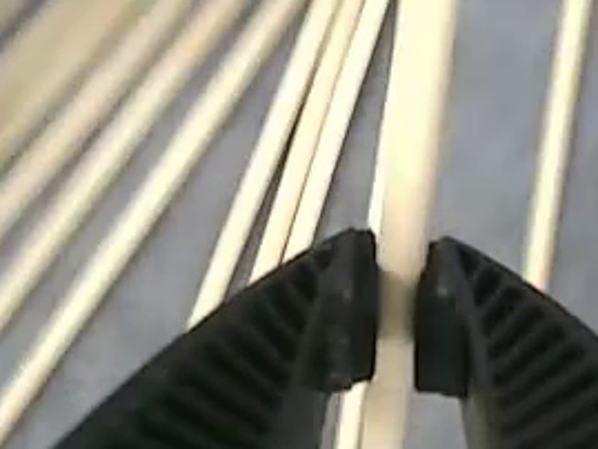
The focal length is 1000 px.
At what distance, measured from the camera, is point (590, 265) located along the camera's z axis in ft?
0.819

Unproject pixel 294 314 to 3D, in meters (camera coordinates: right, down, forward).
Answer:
(0.000, 0.010, 0.120)

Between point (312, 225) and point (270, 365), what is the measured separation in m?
0.140

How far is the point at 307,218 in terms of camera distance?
0.249 m

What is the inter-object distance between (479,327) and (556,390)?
1.5 centimetres

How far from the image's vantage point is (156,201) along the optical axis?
0.251 meters

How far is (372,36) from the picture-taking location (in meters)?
0.236

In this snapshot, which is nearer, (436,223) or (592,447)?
(592,447)

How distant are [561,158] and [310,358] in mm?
149

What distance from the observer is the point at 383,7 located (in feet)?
0.768

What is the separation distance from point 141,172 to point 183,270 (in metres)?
0.026

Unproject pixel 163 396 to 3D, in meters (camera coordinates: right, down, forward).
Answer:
(-0.013, 0.016, 0.104)

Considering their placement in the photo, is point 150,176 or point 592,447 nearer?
point 592,447

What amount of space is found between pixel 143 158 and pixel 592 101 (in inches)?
4.31

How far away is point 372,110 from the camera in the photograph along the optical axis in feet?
0.796

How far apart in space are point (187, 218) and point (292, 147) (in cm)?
3.1

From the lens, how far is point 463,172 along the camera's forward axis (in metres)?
0.245

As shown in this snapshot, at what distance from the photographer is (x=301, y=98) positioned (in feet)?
0.795

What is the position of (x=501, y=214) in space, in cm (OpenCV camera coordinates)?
(5.0, -0.2, 24.7)

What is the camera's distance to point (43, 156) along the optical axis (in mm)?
250

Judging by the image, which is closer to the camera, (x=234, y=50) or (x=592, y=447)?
(x=592, y=447)
